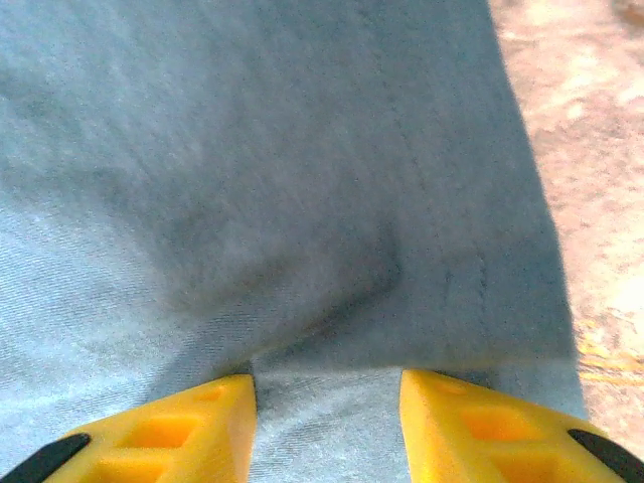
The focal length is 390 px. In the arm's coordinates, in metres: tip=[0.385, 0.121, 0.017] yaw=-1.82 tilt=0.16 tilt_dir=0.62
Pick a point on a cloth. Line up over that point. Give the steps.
Cloth: pixel (285, 191)
Where the gripper would land: (327, 390)
Gap right in the picture ~ -0.007 m
Gap up in the picture ~ 0.049 m
Picture right, in the arm's axes = (cos(yaw), sin(yaw)) = (cos(-1.82), sin(-1.82)) = (-0.247, -0.969)
Picture up, in the arm's axes = (-sin(yaw), cos(yaw)) = (0.969, -0.247)
Move = gap right * picture right + gap up * picture up = -0.007 * (-0.247, -0.969) + 0.049 * (0.969, -0.247) = (0.049, -0.005) m
Goal = tip + move = (0.385, 0.121) + (0.049, -0.005) = (0.434, 0.116) m
Distance to move = sqrt(0.049**2 + (-0.005)**2) = 0.049 m
Already lined up (within 0.02 m)? 0.049 >= 0.02, so no
